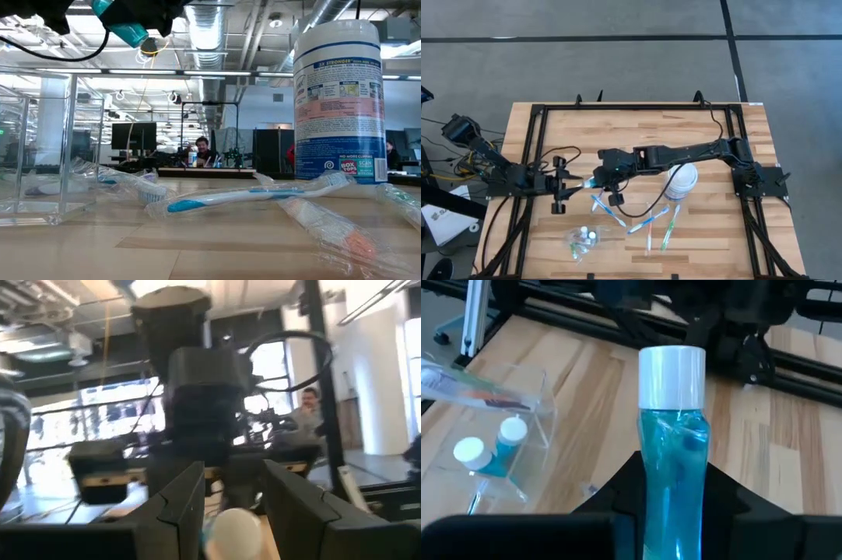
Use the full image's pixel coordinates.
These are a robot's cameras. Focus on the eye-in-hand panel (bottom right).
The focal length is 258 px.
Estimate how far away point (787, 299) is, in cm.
11.8
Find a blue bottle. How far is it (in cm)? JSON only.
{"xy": [671, 449], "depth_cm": 8.0}
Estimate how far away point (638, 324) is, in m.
0.41
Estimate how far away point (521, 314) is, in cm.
43.8
